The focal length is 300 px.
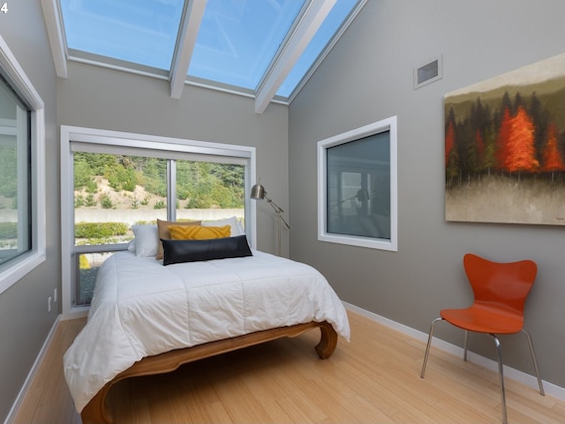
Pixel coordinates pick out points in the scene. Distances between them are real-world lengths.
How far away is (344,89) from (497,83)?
165cm

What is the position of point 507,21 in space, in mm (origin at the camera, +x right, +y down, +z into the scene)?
(1535, -1298, 2021)

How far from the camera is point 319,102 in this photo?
382 centimetres

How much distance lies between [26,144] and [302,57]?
3.09 m

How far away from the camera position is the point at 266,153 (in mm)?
4311

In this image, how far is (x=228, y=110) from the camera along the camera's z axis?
4.04 meters

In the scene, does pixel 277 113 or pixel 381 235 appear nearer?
pixel 381 235

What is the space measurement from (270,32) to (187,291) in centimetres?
290

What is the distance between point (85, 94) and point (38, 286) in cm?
209

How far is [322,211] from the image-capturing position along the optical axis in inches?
151

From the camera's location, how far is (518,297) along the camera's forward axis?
6.28 feet

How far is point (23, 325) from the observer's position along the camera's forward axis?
1.85 m

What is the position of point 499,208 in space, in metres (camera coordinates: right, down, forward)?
(1.52, -0.03, 2.07)

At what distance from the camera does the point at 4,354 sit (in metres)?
1.52

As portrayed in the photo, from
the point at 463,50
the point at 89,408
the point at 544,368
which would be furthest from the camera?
the point at 463,50

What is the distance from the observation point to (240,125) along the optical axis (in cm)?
412

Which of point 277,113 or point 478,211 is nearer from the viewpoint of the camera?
point 478,211

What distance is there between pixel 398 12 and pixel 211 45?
1.94m

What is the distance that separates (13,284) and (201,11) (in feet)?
8.12

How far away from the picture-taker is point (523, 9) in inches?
76.5

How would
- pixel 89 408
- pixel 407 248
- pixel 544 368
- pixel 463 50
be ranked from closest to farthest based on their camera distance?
1. pixel 89 408
2. pixel 544 368
3. pixel 463 50
4. pixel 407 248

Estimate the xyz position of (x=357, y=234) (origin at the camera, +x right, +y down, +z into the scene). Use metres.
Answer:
(0.87, 0.26, 3.43)
